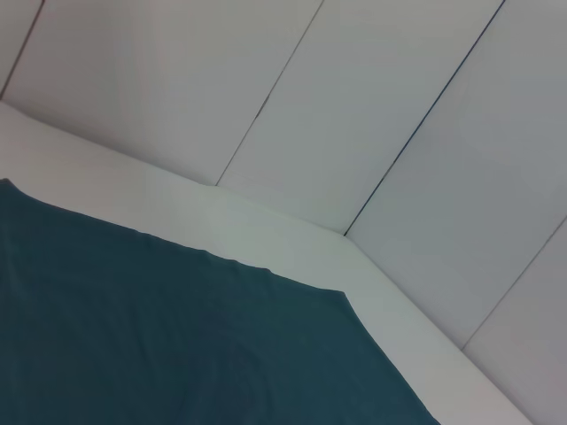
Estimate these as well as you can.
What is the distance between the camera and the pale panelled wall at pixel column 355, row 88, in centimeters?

Roughly 108.0 cm

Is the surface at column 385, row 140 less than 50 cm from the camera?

No

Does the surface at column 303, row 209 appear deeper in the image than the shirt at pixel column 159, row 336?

Yes

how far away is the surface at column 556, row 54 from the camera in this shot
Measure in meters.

Roughly 1.032 m

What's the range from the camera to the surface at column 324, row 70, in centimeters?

Roughly 102.4 cm

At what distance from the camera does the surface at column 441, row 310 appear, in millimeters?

Roughly 1073 mm

